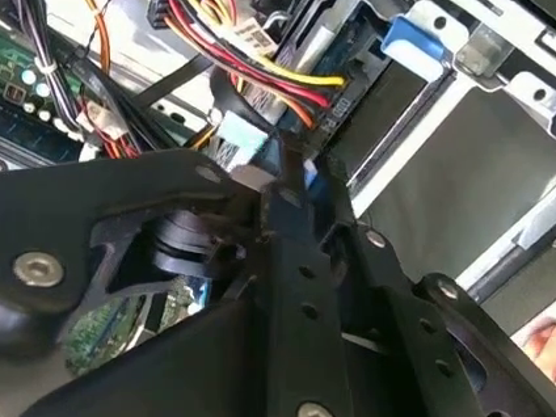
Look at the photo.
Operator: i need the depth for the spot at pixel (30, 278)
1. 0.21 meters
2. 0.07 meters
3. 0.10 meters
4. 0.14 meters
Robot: 2. 0.07 meters
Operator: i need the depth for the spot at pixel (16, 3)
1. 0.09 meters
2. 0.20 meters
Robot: 2. 0.20 meters
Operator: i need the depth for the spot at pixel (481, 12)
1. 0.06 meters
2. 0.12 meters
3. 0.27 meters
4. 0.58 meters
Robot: 2. 0.12 meters
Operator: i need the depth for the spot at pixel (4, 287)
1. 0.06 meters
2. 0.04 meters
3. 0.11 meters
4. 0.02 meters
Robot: 1. 0.06 meters
